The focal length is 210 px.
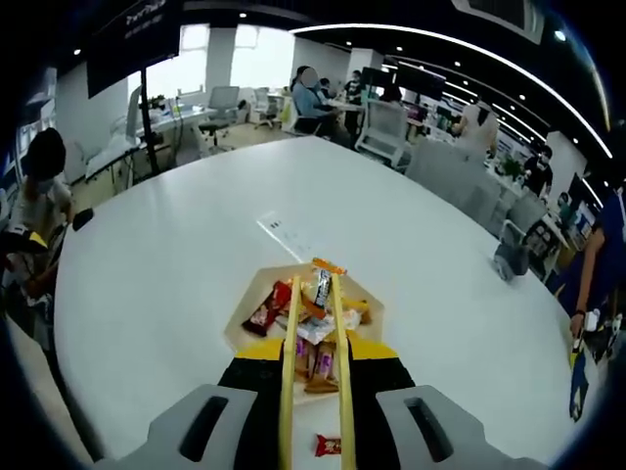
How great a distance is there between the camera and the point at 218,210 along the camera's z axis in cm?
43.8

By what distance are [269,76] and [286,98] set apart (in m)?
1.54

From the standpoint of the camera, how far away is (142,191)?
18.05 inches

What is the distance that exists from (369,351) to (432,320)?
302 millimetres

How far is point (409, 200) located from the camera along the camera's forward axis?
60.8 centimetres

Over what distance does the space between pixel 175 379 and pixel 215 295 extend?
0.15 metres

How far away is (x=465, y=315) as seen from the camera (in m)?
0.32

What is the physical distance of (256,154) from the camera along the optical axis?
2.326ft

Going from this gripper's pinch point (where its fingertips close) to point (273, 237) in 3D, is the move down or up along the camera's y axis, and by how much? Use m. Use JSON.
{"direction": "up", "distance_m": 0.065}

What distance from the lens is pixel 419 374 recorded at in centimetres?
23.4

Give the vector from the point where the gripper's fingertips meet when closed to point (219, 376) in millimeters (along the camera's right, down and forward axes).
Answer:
(-135, 115, 74)

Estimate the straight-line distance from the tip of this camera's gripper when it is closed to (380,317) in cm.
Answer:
17.5

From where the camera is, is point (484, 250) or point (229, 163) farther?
point (229, 163)

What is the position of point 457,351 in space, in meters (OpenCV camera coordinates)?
(0.244, 0.189, 0.261)

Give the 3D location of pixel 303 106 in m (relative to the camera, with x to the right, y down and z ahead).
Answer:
(-0.142, -1.472, 1.892)

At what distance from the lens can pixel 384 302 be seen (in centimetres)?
32.6

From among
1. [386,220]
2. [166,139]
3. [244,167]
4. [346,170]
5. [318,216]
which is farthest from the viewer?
[166,139]

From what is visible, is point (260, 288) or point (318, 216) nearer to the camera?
point (260, 288)

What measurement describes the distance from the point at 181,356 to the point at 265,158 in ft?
2.17

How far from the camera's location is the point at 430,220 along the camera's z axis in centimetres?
54.4

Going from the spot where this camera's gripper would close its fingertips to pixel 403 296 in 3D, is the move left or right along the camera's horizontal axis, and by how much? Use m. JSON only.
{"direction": "right", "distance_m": 0.144}

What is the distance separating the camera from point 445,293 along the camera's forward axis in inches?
13.95

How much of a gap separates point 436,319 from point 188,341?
403mm

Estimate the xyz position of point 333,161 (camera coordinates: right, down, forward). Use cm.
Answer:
(6.2, -30.8, 74.2)

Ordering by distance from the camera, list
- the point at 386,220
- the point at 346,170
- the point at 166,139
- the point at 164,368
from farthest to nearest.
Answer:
the point at 166,139 → the point at 346,170 → the point at 386,220 → the point at 164,368

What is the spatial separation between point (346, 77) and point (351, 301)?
710.1 centimetres

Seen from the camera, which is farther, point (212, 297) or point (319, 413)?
point (212, 297)
